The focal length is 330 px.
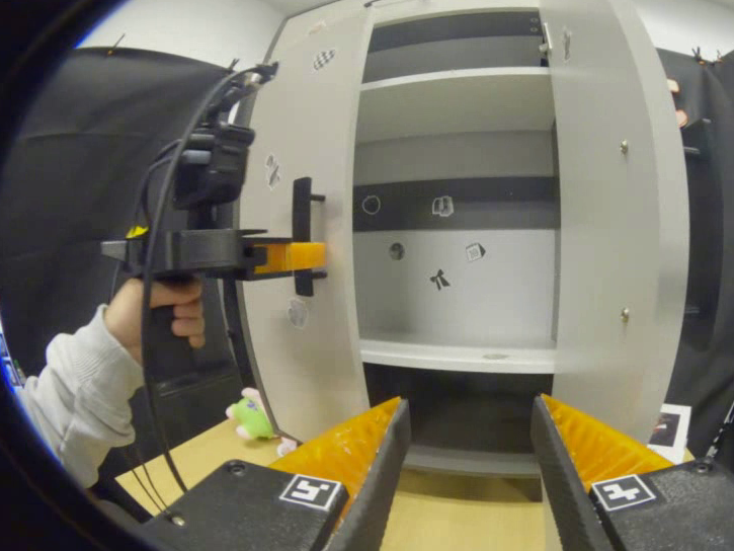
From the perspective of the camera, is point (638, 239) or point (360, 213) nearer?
point (638, 239)

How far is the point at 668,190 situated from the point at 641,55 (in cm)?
8.0

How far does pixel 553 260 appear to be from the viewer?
581 mm

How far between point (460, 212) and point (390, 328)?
34.9 centimetres

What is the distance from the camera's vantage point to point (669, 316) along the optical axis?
3.32 inches

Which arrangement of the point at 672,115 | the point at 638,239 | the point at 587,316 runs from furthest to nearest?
the point at 587,316 > the point at 638,239 > the point at 672,115

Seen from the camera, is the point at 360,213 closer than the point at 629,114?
No

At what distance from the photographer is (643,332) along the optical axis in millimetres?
98

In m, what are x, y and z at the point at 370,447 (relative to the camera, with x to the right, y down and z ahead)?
(-0.004, 0.074, 0.110)

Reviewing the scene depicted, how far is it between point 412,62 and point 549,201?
0.453 m

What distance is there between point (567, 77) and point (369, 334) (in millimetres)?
643

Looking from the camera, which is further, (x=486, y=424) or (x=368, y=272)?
(x=368, y=272)

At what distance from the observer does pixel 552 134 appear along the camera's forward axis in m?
0.526

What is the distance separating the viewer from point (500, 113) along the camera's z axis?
1.584ft

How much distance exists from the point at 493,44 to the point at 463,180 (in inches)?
13.61

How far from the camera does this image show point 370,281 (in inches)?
30.74

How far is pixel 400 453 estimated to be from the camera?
0.410ft

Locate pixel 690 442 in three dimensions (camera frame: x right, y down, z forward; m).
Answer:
(1.125, 0.751, 0.584)

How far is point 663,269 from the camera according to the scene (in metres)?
0.085

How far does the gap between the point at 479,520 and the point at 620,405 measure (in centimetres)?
48.1

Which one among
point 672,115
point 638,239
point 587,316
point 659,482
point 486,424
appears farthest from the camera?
point 486,424

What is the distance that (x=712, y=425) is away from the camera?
0.530 meters

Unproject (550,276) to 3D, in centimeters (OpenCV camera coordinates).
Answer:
(37.2, 0.1, 58.7)
